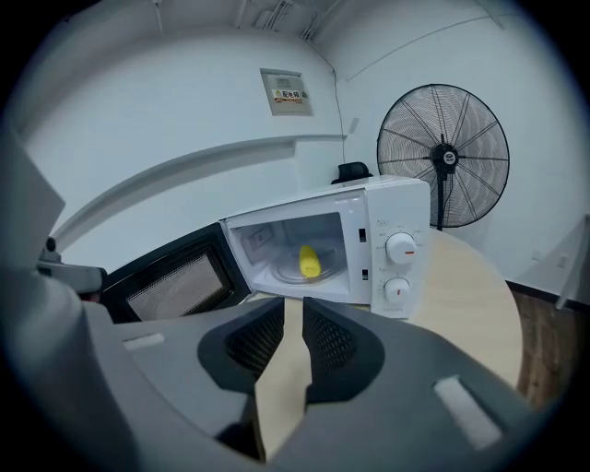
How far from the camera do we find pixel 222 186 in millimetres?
1015

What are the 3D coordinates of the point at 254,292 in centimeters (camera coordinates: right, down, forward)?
(-12.7, 18.9, 40.9)

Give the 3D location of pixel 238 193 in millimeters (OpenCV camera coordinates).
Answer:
(-470, -326, 1081)

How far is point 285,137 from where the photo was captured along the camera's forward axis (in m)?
1.057

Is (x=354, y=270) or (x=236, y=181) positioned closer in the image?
(x=354, y=270)

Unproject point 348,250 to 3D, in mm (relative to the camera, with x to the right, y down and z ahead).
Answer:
(92, 31, 233)

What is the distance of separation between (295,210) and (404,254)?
181 millimetres

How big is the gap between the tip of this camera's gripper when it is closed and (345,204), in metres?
0.161

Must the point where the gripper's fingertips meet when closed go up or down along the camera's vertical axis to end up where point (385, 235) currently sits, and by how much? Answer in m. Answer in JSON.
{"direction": "up", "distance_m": 0.049}

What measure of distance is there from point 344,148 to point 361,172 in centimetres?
35.1

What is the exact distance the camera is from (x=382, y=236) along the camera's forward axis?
0.171m

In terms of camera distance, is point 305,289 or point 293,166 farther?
point 293,166

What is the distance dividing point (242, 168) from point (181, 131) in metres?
0.551

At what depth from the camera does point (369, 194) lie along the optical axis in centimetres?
16.0

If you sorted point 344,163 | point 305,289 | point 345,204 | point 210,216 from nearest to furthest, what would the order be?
point 345,204, point 305,289, point 210,216, point 344,163

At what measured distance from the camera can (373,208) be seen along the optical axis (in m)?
0.164

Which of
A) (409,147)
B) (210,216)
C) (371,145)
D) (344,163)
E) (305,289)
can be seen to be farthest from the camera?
(344,163)

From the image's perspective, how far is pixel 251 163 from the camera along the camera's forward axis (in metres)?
1.082

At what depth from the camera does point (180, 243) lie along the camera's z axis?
0.841 ft

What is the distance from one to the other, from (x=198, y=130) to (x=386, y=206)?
119.6 centimetres

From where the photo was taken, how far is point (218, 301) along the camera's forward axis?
1.079 feet

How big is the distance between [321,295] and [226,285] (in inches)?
10.13

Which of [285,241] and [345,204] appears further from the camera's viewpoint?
[285,241]

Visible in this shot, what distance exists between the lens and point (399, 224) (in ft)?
0.506

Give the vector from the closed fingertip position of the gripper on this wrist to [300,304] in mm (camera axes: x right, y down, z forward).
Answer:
(19, 131, 226)

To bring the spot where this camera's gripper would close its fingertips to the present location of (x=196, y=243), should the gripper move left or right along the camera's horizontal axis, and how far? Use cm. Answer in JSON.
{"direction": "left", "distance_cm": 22.5}

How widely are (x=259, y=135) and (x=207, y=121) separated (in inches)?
15.88
